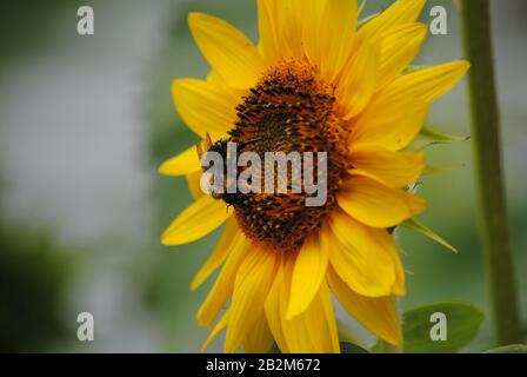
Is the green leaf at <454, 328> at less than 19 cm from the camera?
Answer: no
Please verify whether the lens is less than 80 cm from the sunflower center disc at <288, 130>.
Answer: yes
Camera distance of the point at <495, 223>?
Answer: 39.2 cm
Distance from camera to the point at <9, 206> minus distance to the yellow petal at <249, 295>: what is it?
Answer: 15.2 cm
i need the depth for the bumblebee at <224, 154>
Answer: 37.7 cm
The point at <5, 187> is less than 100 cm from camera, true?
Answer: yes
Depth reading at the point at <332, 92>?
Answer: 37.2 cm
